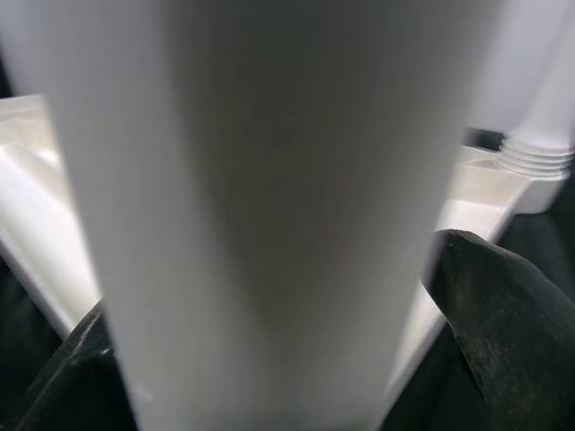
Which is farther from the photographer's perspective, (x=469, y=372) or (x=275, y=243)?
(x=469, y=372)

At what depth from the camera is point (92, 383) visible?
0.200 ft

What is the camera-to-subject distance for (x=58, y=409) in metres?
0.056

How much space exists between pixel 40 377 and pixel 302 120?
0.060 meters

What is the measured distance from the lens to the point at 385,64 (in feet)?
0.185

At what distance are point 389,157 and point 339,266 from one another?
25mm

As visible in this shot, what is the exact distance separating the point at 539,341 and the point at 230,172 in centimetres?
5.7

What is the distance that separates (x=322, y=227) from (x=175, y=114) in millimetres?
28

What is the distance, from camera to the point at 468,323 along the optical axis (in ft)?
0.242

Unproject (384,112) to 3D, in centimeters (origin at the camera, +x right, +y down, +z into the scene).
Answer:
(1.7, -1.7, 6.2)

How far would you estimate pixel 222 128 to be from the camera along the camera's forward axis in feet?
0.146

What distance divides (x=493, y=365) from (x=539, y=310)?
1.5cm

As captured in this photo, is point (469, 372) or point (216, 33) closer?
point (216, 33)

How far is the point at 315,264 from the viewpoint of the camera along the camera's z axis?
0.197 ft

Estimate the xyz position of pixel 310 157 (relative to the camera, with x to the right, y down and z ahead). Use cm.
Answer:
(0.3, -0.7, 5.0)

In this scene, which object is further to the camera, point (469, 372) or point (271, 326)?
point (469, 372)

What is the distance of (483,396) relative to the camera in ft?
0.220

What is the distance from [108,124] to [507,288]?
7.9 centimetres

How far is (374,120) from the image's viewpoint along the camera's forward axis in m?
0.057

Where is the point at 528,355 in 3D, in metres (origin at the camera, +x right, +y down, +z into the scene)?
(0.041, 0.024, 0.061)

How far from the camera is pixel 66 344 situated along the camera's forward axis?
6.6cm
